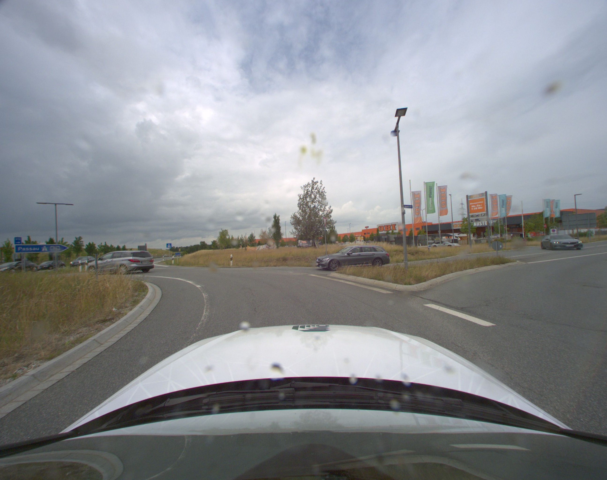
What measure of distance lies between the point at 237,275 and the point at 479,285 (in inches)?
412

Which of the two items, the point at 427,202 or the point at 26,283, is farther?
the point at 427,202

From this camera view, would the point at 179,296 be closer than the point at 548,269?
Yes

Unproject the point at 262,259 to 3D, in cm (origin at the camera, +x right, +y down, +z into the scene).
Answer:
(-429, 196, 2174)

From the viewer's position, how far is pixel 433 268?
9.58 meters

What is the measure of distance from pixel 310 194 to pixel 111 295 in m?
28.1

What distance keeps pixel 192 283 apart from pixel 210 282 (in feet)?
2.37

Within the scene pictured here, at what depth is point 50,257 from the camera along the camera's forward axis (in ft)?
168

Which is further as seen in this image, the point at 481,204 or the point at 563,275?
the point at 481,204

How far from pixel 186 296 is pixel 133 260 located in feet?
36.9

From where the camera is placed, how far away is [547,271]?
33.2ft

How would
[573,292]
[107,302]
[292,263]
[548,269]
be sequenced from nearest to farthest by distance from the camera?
[107,302] → [573,292] → [548,269] → [292,263]

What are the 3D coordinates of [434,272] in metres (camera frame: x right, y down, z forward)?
(5.29, 1.39, 9.52)

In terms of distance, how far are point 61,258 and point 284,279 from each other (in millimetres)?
84950

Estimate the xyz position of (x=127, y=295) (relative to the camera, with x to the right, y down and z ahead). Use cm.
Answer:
(-559, 174, 705)

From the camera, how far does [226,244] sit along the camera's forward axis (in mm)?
54307

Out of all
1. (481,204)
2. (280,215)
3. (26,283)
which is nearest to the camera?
(26,283)

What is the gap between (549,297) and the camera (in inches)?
232

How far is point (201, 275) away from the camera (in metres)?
12.7

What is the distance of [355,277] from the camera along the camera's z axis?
9.47m

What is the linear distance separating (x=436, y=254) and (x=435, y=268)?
56.4ft

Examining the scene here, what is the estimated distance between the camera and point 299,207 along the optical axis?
3437 cm

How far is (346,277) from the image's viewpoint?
9891 mm
